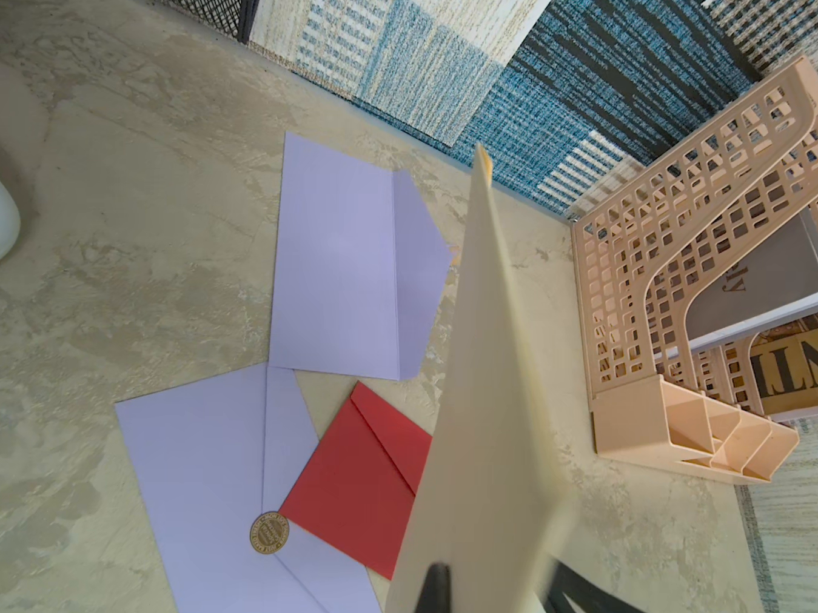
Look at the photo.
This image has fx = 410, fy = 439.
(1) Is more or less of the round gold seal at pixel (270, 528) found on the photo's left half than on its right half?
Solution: more
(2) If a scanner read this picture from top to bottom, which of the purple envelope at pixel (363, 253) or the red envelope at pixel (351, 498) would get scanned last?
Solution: the red envelope
